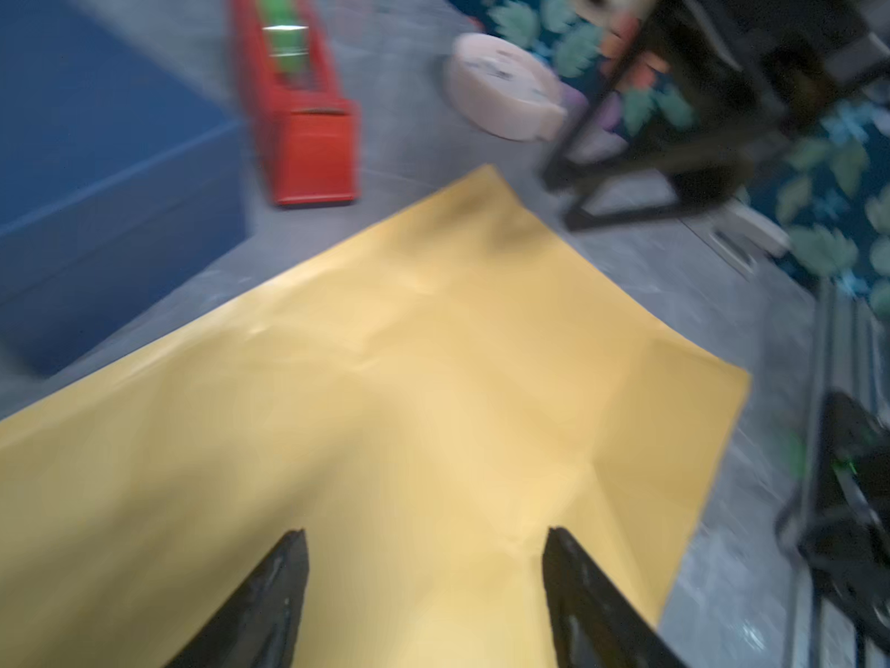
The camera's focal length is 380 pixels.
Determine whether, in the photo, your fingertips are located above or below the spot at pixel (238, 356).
below
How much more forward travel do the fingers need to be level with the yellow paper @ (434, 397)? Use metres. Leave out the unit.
0.125
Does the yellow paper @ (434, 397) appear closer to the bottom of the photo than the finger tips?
no
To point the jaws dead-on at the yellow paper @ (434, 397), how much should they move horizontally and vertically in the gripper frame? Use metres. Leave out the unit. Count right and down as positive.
[0.003, 0.045]
